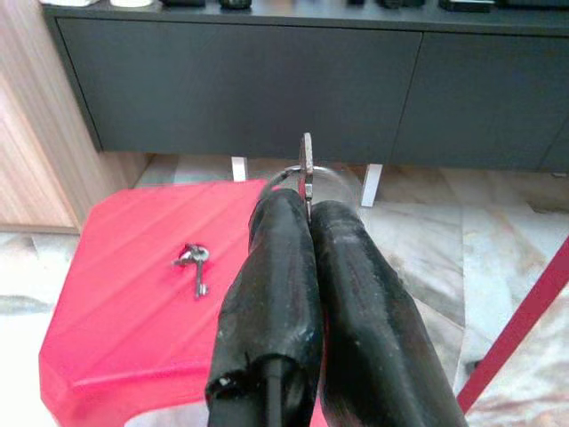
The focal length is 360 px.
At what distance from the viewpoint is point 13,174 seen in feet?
2.65

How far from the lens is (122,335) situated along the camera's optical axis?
1.046ft

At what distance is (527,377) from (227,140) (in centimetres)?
78.1

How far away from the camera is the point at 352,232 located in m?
0.07

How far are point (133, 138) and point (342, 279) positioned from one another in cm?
96.7

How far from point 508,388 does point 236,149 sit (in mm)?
767

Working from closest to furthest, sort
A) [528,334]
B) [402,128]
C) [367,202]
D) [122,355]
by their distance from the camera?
[528,334] → [122,355] → [402,128] → [367,202]

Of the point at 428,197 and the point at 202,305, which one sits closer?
the point at 202,305

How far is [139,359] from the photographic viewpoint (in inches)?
11.95

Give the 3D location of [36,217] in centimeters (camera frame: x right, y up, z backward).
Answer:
(-61.7, -2.6, -90.2)

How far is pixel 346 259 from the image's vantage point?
0.06 m

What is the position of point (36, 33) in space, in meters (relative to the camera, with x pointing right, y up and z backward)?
(-0.498, 0.353, -0.729)

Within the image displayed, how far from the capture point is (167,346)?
0.31 metres

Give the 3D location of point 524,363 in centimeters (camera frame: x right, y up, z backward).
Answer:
(18.8, -12.1, -27.4)

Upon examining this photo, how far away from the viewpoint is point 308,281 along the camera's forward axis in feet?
0.19

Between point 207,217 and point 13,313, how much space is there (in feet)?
2.32

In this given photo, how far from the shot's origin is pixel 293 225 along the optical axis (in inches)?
2.76

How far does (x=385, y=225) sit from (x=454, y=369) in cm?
43.6

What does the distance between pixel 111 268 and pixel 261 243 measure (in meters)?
0.36

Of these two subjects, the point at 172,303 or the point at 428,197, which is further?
the point at 428,197

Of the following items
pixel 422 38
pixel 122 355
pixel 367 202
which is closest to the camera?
pixel 122 355

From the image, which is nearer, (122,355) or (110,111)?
(122,355)

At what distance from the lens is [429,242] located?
101.9cm
